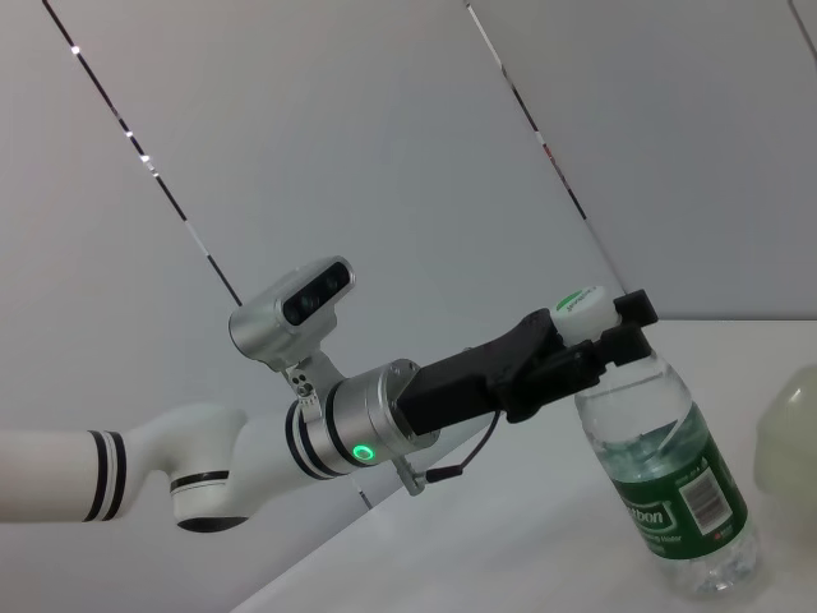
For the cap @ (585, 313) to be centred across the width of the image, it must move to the left.
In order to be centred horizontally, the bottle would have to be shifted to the left.
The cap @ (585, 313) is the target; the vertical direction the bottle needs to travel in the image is up.
